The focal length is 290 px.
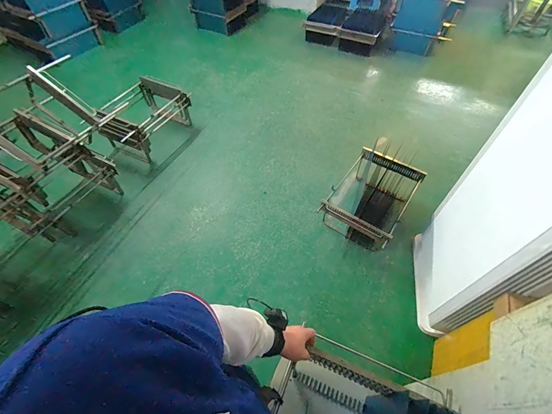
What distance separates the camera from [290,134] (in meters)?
2.308

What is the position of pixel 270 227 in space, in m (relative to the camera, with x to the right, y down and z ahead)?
(-0.031, 0.124, 1.770)

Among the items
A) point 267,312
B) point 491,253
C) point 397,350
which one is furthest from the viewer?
point 397,350

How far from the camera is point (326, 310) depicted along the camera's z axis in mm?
1480

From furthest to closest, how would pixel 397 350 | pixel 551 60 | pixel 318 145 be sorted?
pixel 318 145 > pixel 397 350 > pixel 551 60

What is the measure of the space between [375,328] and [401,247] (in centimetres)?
50.6

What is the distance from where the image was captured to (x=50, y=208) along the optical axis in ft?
5.365

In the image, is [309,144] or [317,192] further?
[309,144]

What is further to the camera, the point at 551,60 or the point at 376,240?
the point at 376,240

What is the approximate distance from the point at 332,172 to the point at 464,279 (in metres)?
1.085

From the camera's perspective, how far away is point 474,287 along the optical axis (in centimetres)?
104.8

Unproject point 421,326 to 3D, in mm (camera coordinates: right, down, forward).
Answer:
(712, 584, 1395)

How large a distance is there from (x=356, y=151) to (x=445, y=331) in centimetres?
134.2

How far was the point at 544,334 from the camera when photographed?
0.517m

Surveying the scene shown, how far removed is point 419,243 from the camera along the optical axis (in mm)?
1639

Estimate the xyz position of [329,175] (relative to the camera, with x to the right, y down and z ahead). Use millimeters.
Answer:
(388, -227, 2065)

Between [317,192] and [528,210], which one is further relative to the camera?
[317,192]

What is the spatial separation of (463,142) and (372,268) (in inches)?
56.14

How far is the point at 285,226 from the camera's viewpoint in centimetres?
178.3

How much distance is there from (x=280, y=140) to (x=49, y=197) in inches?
60.36

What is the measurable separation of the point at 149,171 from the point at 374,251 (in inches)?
63.86

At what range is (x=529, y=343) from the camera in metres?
0.545

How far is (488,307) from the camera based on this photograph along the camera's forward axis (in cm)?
101.5
